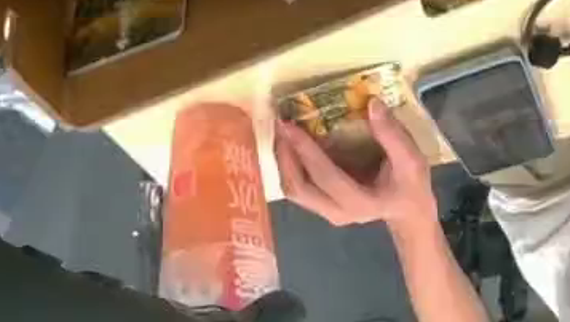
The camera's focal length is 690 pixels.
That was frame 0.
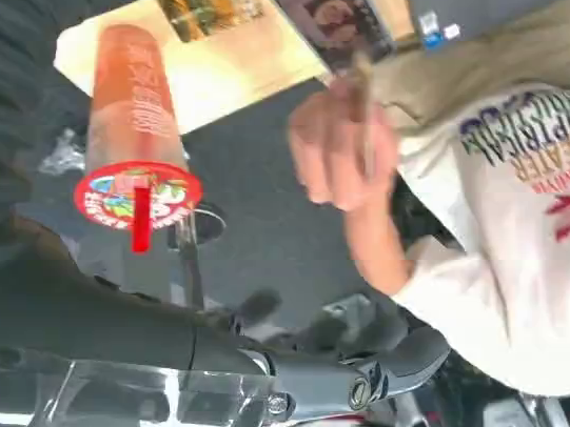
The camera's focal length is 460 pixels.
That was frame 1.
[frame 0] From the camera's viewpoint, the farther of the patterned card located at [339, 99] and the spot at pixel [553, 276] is the spot at pixel [553, 276].
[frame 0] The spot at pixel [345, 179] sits 529 mm from the camera.
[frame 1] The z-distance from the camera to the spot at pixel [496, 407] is 1564 mm.
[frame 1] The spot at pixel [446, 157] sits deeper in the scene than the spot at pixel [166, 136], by 454 mm.
